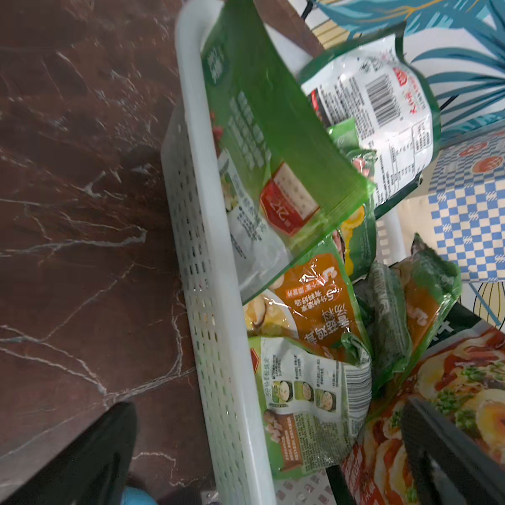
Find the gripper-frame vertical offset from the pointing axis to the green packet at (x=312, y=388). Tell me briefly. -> Shift 0.098 metres down.
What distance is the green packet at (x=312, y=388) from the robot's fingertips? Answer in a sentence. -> The distance from the fingertips to the green packet at (x=312, y=388) is 0.136 metres.
